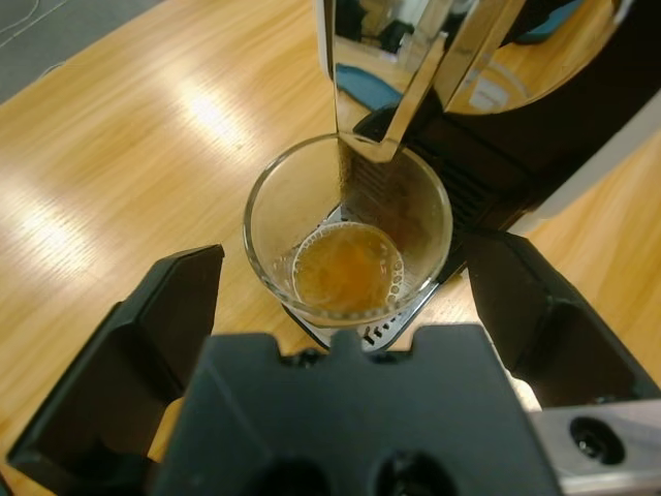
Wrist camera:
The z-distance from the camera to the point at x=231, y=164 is 24.5 centimeters.
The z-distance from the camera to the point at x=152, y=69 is 28.4 centimeters.
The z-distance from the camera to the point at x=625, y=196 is 23.1 centimeters.
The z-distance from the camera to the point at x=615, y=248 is 21.7 centimeters.
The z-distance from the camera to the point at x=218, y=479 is 3.9 centimeters.
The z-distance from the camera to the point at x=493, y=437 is 4.2 centimeters.
